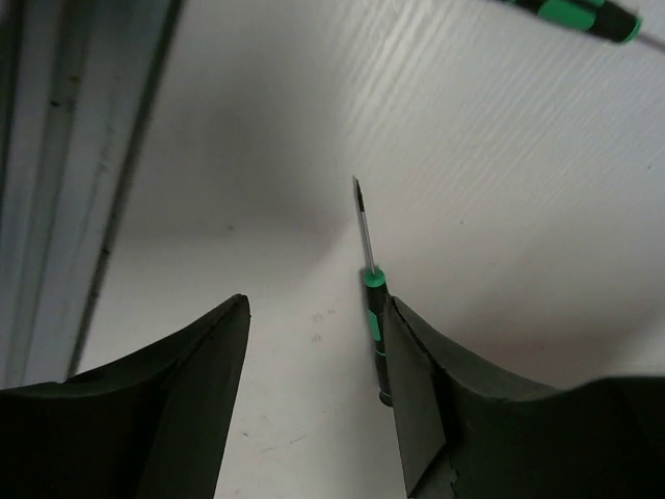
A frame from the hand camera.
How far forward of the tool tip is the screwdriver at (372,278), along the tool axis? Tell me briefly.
3 cm forward.
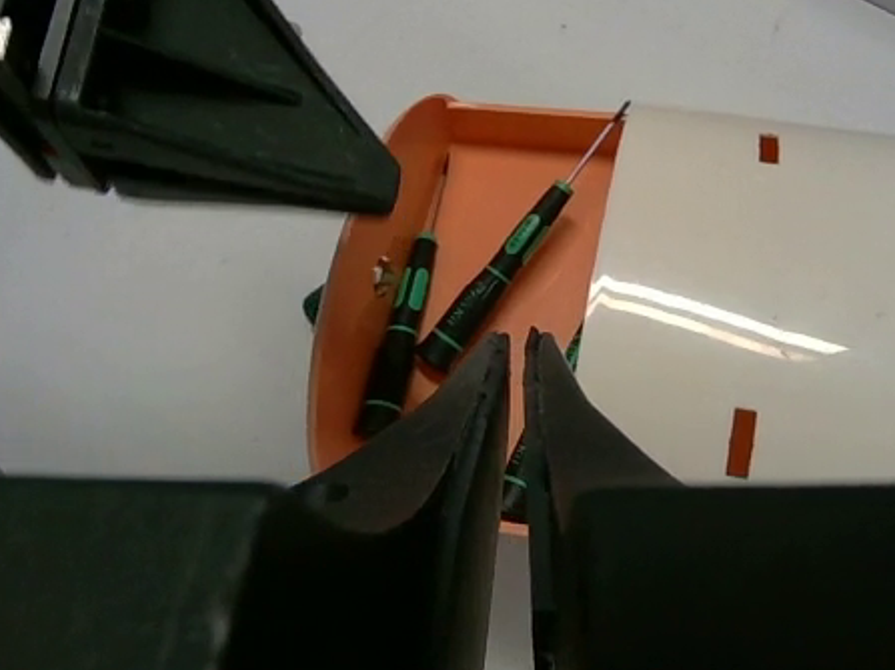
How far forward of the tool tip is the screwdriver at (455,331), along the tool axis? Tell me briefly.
11 cm forward.
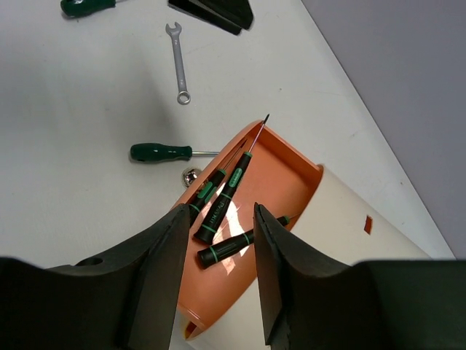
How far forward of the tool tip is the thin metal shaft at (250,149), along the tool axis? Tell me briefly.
13 cm forward.
